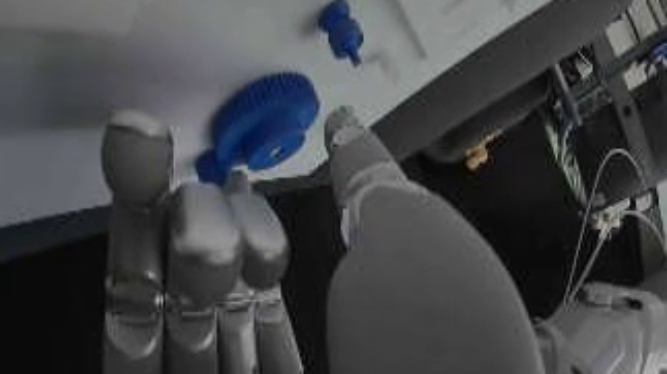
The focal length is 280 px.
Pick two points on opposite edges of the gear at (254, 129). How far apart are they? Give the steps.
Actual size: about 7.7 cm
Edges: (195, 167), (316, 91)
Size in pixels = sqrt((316 - 195)^2 + (167 - 91)^2) = 143 px
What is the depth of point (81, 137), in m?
0.085
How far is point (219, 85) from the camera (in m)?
0.107
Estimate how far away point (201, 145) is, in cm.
14.4
